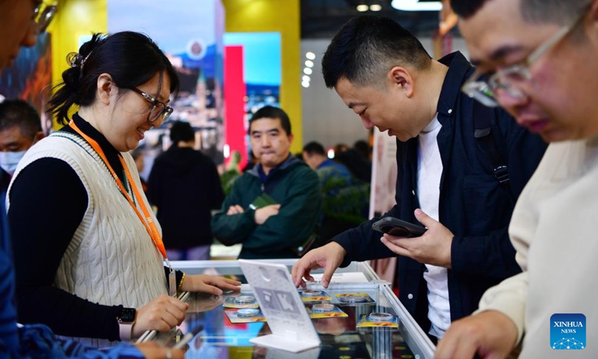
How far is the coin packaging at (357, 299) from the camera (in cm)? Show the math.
Endpoints: (337, 299), (372, 298)
Real size ≈ 10.7 cm
Size in pixels = sqrt((372 - 337)^2 + (299 - 298)^2) = 35 px
Focal length ≈ 620 px
Depth = focal length * real size / size in pixels = 620 * 10.7 / 35 = 189.5 cm
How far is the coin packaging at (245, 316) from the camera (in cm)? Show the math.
Endpoints: (226, 316), (263, 315)
Real size ≈ 10.6 cm
Size in pixels = sqrt((263 - 226)^2 + (316 - 315)^2) = 37 px
Depth = focal length * real size / size in pixels = 620 * 10.6 / 37 = 177.6 cm
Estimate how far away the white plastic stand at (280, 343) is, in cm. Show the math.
Endpoints: (249, 340), (318, 346)
Real size ≈ 17.0 cm
Size in pixels = sqrt((318 - 249)^2 + (346 - 340)^2) = 69 px
Depth = focal length * real size / size in pixels = 620 * 17.0 / 69 = 152.8 cm
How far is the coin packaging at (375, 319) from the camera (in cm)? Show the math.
Endpoints: (358, 319), (398, 320)
Real size ≈ 10.9 cm
Size in pixels = sqrt((398 - 358)^2 + (320 - 319)^2) = 40 px
Depth = focal length * real size / size in pixels = 620 * 10.9 / 40 = 168.9 cm
